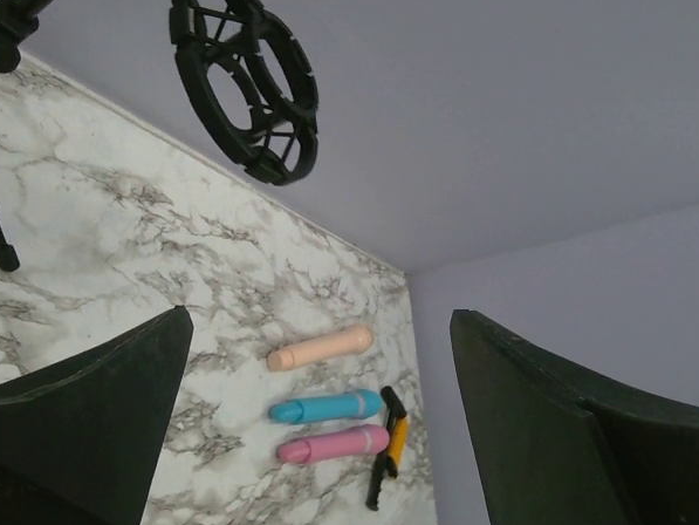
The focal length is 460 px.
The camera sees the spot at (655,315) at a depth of 84.5 cm.
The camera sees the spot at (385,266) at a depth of 98.2 cm.
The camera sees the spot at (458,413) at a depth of 99.5 cm.
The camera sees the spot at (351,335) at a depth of 70.5 cm.
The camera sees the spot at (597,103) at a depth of 53.9 cm.
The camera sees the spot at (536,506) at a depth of 8.7 cm.
